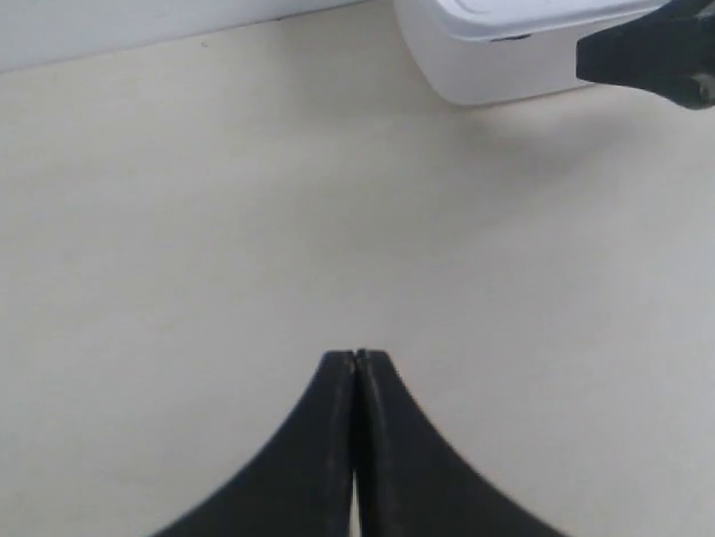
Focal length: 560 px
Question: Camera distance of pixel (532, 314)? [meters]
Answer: Roughly 0.273 m

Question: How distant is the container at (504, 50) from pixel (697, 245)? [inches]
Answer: Roughly 5.6 in

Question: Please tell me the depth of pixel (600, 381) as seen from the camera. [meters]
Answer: Roughly 0.257 m

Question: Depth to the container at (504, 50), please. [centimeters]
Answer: Roughly 29.6 cm

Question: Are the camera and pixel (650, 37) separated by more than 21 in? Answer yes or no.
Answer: No

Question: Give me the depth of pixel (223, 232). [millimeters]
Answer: Roughly 296 mm

